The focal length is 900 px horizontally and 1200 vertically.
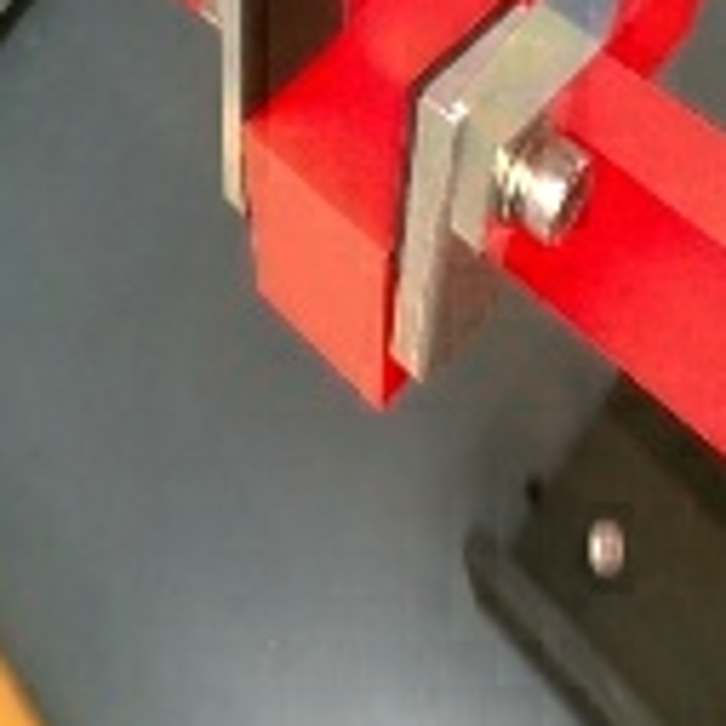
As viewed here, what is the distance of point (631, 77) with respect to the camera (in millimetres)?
160

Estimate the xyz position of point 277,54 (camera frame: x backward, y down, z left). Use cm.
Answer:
(-15.2, -3.9, 1.5)

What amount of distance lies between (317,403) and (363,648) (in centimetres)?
6.5

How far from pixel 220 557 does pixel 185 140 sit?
0.420 feet

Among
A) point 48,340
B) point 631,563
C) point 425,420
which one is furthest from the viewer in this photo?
point 48,340

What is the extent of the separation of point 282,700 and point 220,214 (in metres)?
0.14

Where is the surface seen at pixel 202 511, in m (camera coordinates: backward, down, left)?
(-0.297, 0.038, 0.054)

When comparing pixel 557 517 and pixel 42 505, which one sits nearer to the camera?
pixel 557 517

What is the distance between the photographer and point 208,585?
28.9cm

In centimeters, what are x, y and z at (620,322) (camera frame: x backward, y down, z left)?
(-15.9, -0.5, -4.4)

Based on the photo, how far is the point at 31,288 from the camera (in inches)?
13.41

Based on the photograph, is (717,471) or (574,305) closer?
(574,305)

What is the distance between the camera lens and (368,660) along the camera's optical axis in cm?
27.2

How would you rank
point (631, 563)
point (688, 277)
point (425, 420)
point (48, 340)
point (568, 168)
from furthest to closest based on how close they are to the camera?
point (48, 340) → point (425, 420) → point (631, 563) → point (688, 277) → point (568, 168)

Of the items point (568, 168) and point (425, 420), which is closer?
point (568, 168)

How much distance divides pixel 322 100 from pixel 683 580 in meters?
0.16

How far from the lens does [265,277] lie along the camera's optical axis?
6.66 inches

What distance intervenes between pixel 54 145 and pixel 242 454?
137mm

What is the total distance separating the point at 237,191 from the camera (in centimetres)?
16.6

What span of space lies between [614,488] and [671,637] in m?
0.04

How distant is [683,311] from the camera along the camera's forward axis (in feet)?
0.50

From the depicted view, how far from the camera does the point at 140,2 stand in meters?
0.38

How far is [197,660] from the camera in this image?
0.28 meters
